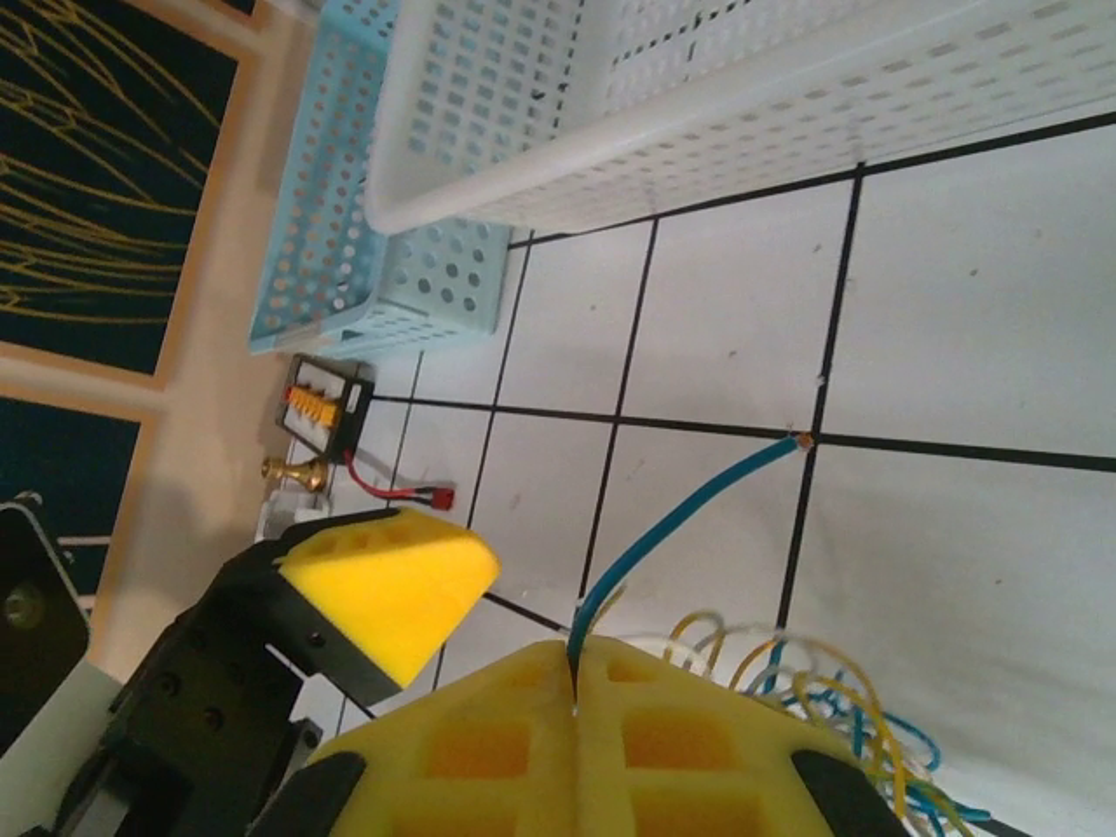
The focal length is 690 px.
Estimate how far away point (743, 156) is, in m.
0.23
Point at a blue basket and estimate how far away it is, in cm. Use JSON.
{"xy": [346, 292], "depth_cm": 54.8}
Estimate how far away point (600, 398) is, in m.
0.33
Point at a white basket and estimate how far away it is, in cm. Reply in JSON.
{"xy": [544, 114], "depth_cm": 36.8}
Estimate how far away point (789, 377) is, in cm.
25.7
